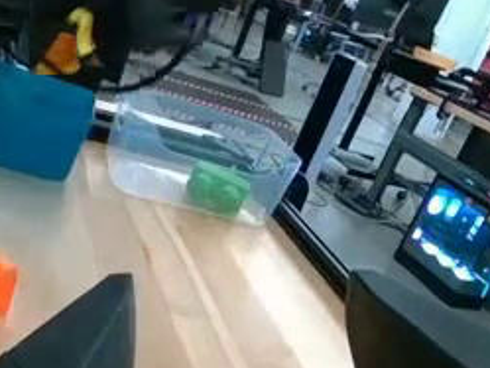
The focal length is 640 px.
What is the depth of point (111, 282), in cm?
10.2
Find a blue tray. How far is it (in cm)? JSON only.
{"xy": [0, 115], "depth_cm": 58.2}
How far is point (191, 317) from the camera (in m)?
0.47
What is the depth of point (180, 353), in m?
0.42
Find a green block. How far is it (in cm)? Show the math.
Pixel: (219, 189)
Edge pixels: (189, 177), (244, 199)
Apparent size = √((244 − 189)² + (199 − 177)²) = 59 px
Physical size ≈ 6.4 cm
Distance = focal length × physical size ÷ apparent size = 640 × 6.4 ÷ 59 = 69.4 cm
